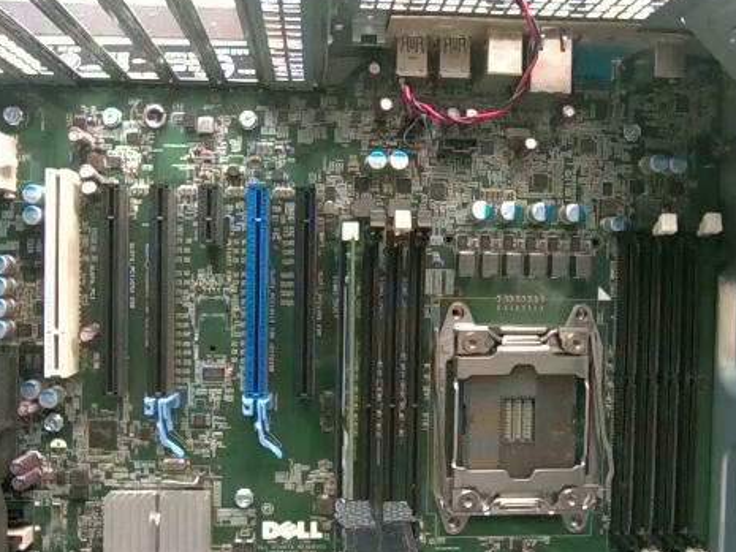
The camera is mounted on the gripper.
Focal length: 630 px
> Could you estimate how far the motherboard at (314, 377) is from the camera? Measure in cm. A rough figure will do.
About 27 cm.
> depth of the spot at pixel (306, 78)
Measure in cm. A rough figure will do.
About 26 cm.
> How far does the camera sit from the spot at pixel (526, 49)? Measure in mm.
About 256 mm.
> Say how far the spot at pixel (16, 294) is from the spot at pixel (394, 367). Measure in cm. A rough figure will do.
About 17 cm.
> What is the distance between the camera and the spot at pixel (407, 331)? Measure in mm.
About 276 mm.
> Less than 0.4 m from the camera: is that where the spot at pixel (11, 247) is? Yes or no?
Yes.
